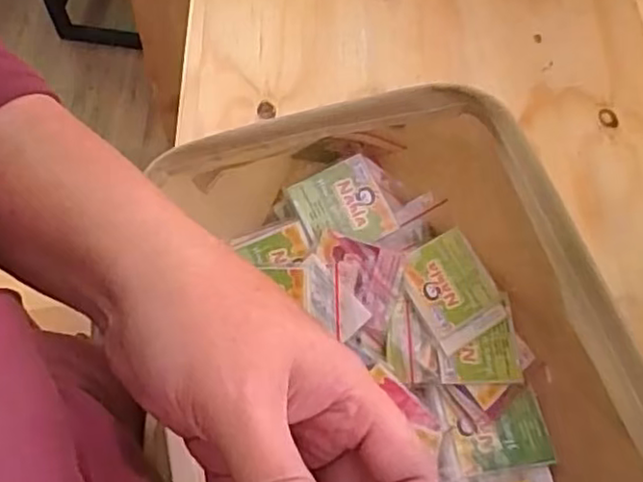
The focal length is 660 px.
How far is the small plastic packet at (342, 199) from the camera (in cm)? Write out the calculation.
Opposite edges: (304, 229), (387, 187)
True size ≈ 7.2 cm
Apparent size = √((387 - 304)² + (229 - 187)²) = 93 px
Depth = focal length · true size / apparent size = 660 · 7.2 / 93 = 51.1 cm
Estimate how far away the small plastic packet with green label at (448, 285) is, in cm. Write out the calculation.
Opposite edges: (423, 244), (480, 335)
True size ≈ 8.2 cm
Apparent size = √((480 - 423)² + (335 - 244)²) = 107 px
Depth = focal length · true size / apparent size = 660 · 8.2 / 107 = 50.6 cm
